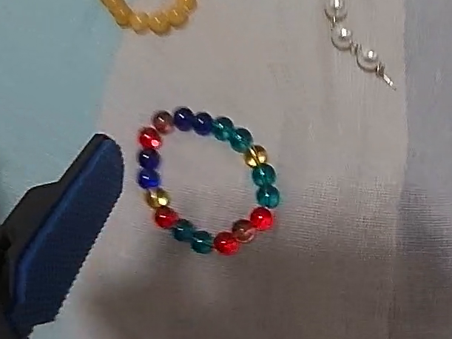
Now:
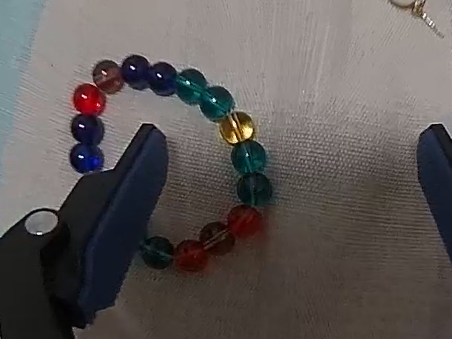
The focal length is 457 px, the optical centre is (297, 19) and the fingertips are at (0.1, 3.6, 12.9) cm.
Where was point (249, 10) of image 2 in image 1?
[261, 76]
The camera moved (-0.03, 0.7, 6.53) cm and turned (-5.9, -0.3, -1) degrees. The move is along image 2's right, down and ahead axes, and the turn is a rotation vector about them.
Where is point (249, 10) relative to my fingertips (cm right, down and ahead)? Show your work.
Match in image 1: (261, 76)
Lens distortion: small
Without the rotation = (261, 76) rotated by (5.9, 0.3, 1) degrees = (263, 28)
Disparity in y = 28 − 10 = 18 px
Pixels from centre = 28 − 19 = 9 px
Depth = (focal length × move down − pixels from centre × move ahead) / disparity = (457 × 0.7 − 9 × 6.53) / 18 = (319.9 − 58.77) / 18 = 261.13 / 18 = 14.5 cm
Right of the camera = (x − centre x) × depth / focal length = (249 − 297) × 14.5 / 457 = -1.5 cm
Down from the camera = (y − centre y) × depth / focal length = (10 − 19) × 14.5 / 457 = -0.3 cm
Offset = (right, down, depth) − fingertips = (-1.5, -0.3, 14.5) − (0.1, 3.6, 12.9) = (-1.6, -3.9, 1.6) cm
Is that point where the fingertips would close? no
